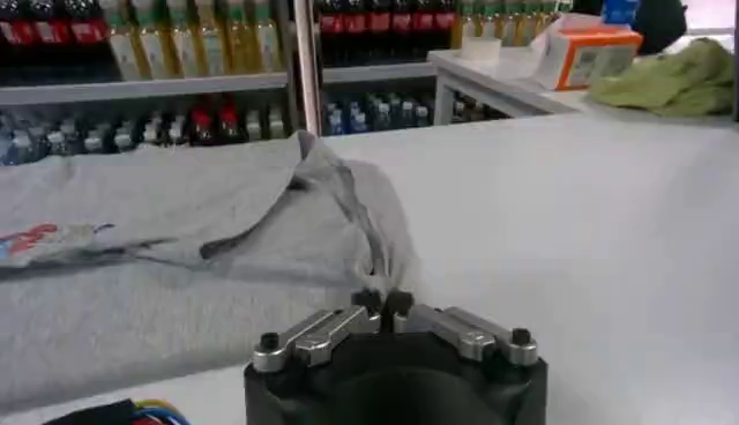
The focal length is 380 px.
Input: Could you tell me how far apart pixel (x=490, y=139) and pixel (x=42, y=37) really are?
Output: 47 inches
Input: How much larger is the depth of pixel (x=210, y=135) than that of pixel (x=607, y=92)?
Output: 22 inches
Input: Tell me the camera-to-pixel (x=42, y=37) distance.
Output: 38 inches
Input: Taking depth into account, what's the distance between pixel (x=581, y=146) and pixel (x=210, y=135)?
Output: 40 inches
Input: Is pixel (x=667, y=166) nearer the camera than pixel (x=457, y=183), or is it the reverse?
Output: Pixel (x=457, y=183)
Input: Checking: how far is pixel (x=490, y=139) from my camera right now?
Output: 18 inches
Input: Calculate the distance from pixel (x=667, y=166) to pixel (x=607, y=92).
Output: 9 inches
